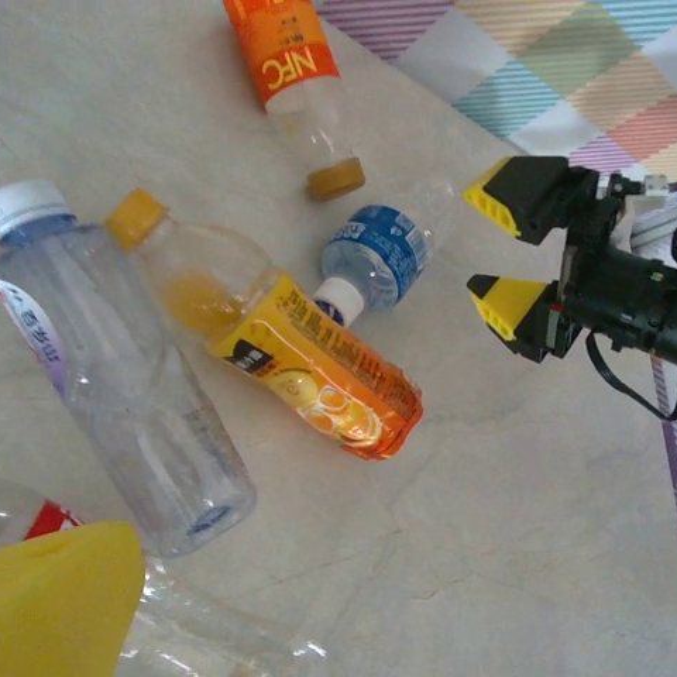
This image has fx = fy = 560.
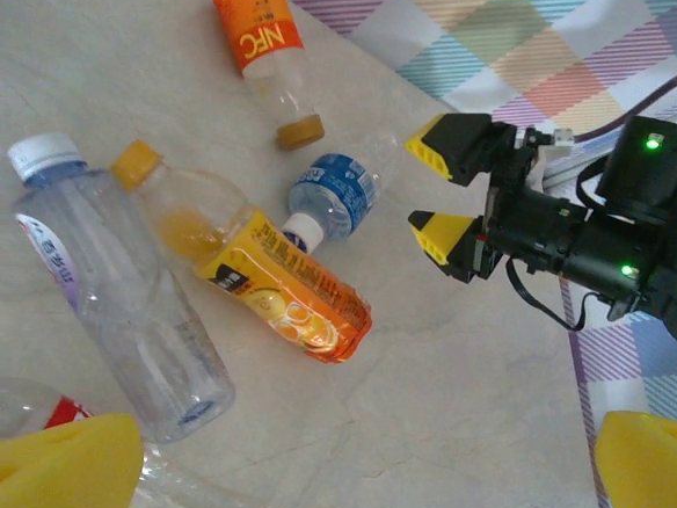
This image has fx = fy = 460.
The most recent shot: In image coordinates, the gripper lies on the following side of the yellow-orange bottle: right.
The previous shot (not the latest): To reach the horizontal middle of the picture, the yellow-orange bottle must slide right.
